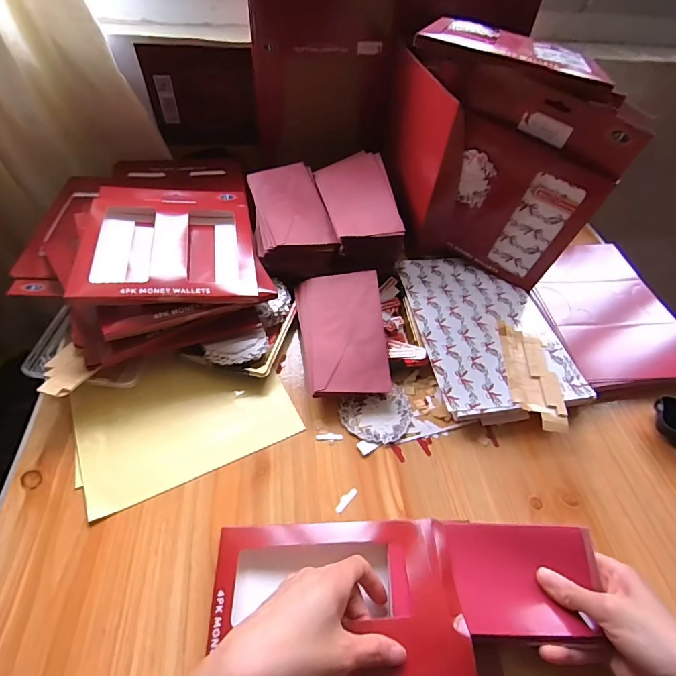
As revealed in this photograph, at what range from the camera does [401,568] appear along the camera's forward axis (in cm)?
35.6

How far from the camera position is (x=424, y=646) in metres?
0.315

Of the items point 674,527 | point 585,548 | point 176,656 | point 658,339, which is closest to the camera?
point 176,656

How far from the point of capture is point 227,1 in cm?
63.1

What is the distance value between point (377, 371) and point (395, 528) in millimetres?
173

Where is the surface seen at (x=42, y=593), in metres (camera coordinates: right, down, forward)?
(-0.251, 0.216, 0.349)

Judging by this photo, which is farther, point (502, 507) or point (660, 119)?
point (660, 119)

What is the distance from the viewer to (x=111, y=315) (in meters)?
0.460

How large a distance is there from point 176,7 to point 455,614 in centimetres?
85.6

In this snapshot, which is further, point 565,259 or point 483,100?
point 565,259

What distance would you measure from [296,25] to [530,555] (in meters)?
0.712

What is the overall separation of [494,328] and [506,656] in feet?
1.140

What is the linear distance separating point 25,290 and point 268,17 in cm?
48.7

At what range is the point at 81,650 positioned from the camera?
0.327m

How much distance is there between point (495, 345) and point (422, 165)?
27.1cm

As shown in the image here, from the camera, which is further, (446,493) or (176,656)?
(446,493)

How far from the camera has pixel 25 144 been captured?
633 mm

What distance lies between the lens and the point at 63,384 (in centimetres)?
42.7

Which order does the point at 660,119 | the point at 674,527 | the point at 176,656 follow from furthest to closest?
the point at 660,119 > the point at 674,527 > the point at 176,656

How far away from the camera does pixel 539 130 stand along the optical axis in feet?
1.531

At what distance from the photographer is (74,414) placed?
1.486 feet

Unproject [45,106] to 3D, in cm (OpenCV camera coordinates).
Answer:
(-44.7, -35.3, 62.9)

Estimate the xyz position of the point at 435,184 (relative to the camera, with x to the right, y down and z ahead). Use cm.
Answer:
(13.2, -20.8, 55.8)
